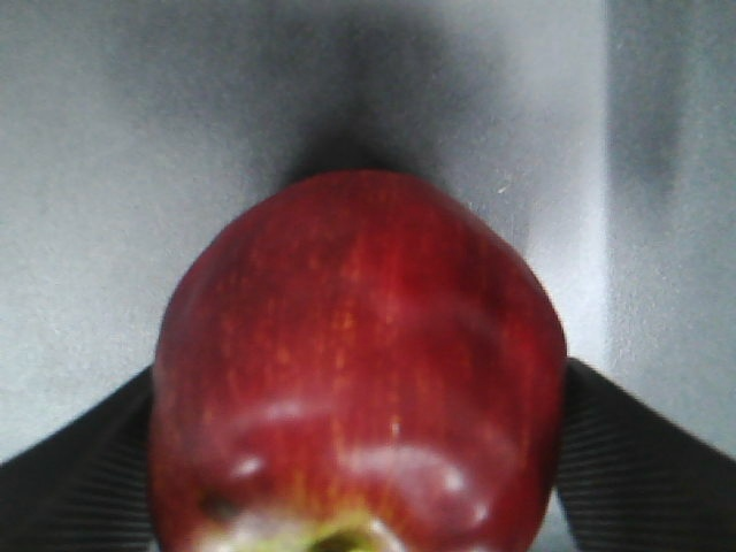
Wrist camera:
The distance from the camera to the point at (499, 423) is 8.4 cm.
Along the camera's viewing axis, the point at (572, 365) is 11.1 cm out.
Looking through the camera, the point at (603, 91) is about 12.1 cm away.
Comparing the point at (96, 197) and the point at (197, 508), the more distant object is the point at (96, 197).
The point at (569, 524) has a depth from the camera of 9.9 cm.
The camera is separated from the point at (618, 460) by 8.3 cm.
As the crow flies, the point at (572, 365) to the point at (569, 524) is 2.8 cm.
